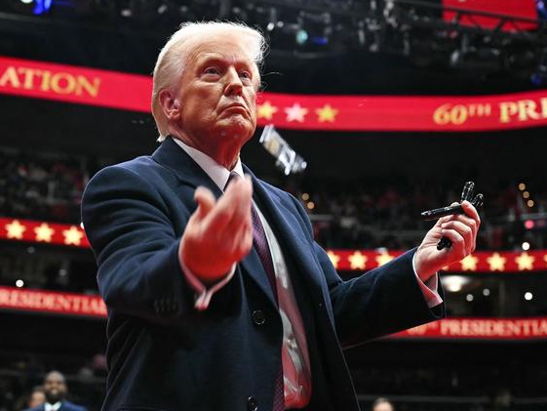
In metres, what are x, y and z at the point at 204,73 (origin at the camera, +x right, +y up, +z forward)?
(-0.15, 0.28, 1.68)

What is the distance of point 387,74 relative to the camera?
2101 centimetres

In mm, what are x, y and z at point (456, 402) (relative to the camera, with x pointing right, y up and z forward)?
(3396, -3649, 14639)

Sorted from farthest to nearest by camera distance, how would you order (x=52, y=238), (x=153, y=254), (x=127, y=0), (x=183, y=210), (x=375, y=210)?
1. (x=375, y=210)
2. (x=52, y=238)
3. (x=127, y=0)
4. (x=183, y=210)
5. (x=153, y=254)

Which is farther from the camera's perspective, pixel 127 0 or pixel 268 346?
pixel 127 0

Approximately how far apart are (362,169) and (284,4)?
32.1ft

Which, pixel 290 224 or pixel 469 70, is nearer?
pixel 290 224

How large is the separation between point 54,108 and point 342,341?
723 inches

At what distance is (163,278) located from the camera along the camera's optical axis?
1209 mm

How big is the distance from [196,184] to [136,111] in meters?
16.2

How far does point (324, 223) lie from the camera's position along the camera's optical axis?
17520 millimetres

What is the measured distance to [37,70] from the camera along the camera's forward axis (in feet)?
52.8

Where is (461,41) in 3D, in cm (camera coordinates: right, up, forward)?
(304, 264, 1280)

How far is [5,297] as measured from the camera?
1487 centimetres

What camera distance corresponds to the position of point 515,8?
11778 mm

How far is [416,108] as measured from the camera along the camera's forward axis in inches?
722

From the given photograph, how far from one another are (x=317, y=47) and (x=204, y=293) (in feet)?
61.7

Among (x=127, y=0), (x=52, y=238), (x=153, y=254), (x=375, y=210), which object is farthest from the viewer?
(x=375, y=210)

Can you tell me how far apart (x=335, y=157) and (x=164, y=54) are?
19255mm

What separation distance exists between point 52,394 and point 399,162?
1555cm

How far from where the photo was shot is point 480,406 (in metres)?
15.0

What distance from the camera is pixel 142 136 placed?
19731 mm

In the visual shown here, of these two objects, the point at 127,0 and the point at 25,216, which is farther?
the point at 25,216
